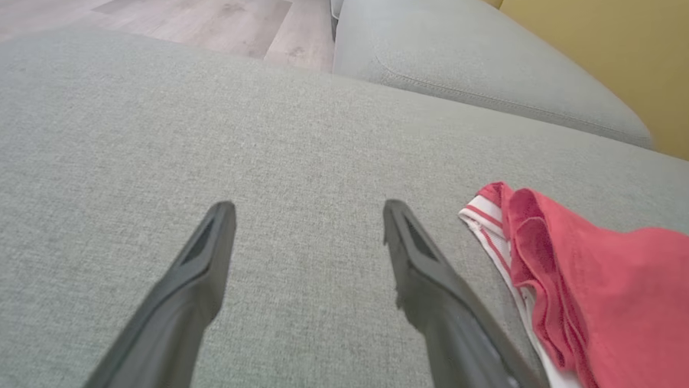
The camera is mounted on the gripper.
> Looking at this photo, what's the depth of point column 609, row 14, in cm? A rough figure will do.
95 centimetres.
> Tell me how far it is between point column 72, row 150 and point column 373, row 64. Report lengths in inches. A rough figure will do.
21 inches.
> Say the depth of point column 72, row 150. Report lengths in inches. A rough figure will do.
8 inches.
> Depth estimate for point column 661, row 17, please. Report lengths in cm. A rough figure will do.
80 centimetres.
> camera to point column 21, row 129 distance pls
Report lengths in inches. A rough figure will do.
9 inches.
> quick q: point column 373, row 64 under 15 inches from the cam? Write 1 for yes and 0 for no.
0
